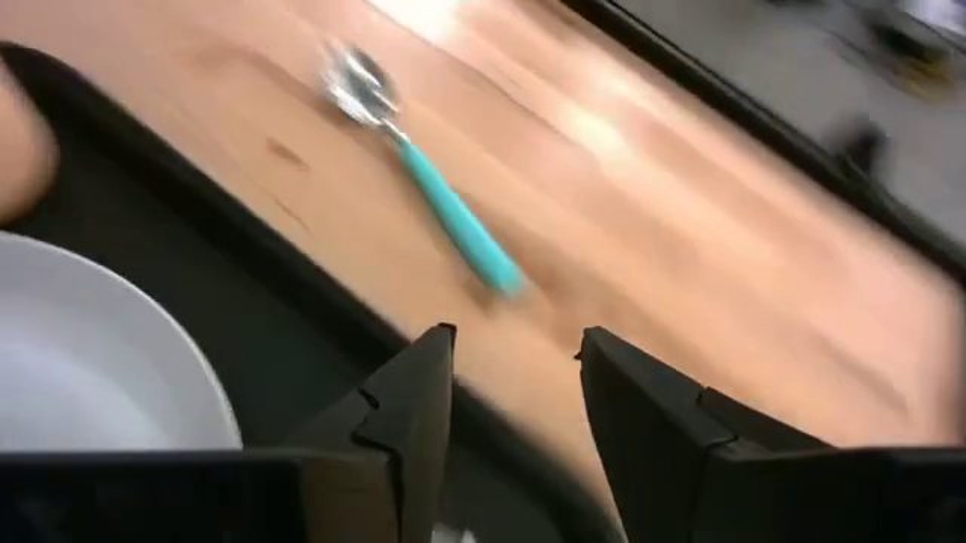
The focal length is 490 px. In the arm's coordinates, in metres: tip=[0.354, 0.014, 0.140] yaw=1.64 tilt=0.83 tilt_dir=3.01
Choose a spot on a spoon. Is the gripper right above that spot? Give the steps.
Spoon: at (430, 181)
Going straight down, the gripper lands at: (435, 437)
Offset right in the image ≈ -0.011 m
Offset up in the image ≈ 0.150 m
Image right, in the arm's axes = (cos(yaw), sin(yaw)) = (cos(1.64), sin(1.64)) = (-0.069, 0.998)
Image up, in the arm's axes = (-sin(yaw), cos(yaw)) = (-0.998, -0.069)
Move = offset right * image right + offset up * image up = -0.011 * (-0.069, 0.998) + 0.150 * (-0.998, -0.069) = (-0.149, -0.021) m
New position = tip + move = (0.354, 0.014) + (-0.149, -0.021) = (0.205, -0.007) m
Length of the move = sqrt((-0.149)^2 + (-0.021)^2) = 0.150 m
Lined up (within 0.02 m)? 0.150 >= 0.02, so no
